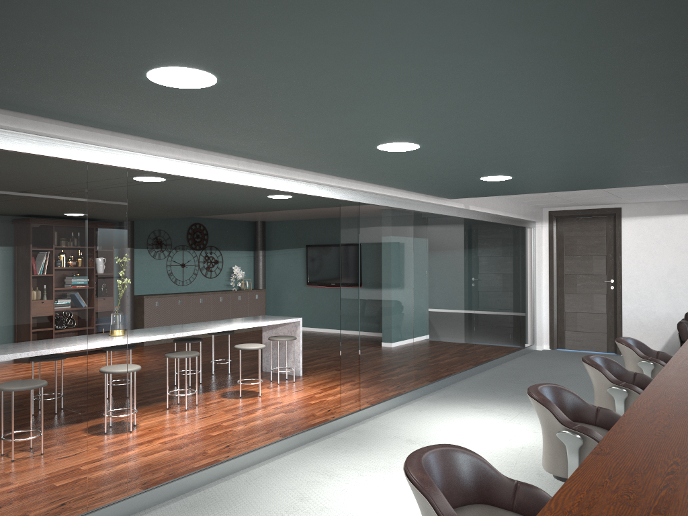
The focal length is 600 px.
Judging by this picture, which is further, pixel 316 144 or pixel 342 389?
pixel 342 389

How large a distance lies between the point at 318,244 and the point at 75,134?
8895mm

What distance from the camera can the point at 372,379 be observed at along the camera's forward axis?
17.3 feet

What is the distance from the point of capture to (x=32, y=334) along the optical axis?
281 centimetres

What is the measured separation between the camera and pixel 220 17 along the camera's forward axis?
1.62 m

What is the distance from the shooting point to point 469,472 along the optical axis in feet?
6.38

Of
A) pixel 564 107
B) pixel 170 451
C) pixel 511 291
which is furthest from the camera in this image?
pixel 511 291

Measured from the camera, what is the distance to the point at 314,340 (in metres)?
10.4

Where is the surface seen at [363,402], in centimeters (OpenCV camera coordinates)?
(17, 125, 516)

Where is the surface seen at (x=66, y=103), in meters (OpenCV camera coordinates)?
(-1.16, -0.65, 2.50)

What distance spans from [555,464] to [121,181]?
259 centimetres

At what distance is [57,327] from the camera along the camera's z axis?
9.53ft

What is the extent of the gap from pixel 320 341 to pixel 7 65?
853cm

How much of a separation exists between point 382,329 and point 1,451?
3.35 metres

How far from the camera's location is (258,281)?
1235cm

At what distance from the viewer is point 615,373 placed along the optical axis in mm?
3828

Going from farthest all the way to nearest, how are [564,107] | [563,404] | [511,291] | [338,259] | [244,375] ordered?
1. [338,259]
2. [511,291]
3. [244,375]
4. [563,404]
5. [564,107]

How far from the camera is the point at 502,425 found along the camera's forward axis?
16.3ft

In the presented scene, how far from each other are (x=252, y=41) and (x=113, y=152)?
1637 mm

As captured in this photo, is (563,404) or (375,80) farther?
(563,404)

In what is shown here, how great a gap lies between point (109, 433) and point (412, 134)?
7.35 feet

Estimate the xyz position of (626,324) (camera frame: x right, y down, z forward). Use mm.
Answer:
(4070, 953, 8583)

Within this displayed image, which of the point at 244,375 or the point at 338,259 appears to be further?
the point at 338,259
